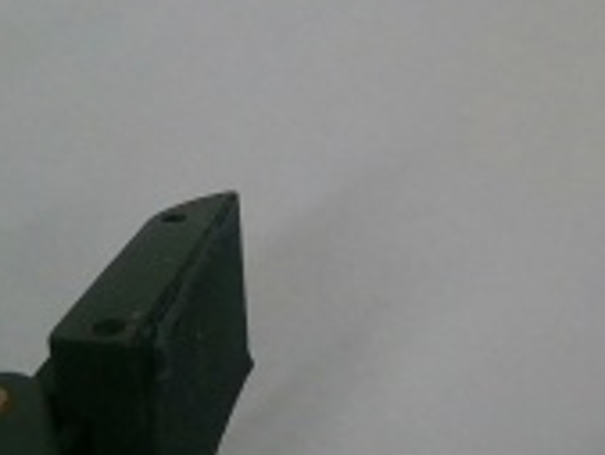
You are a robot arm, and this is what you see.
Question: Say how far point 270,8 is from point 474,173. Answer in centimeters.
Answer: 6.7 centimeters

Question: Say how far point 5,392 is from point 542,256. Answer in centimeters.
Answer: 14.1 centimeters

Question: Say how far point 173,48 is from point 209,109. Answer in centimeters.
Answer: 1.8 centimeters

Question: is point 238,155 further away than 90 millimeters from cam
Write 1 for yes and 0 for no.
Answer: 1

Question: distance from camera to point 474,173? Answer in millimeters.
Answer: 193 millimeters

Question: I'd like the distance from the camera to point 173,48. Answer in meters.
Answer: 0.190 meters

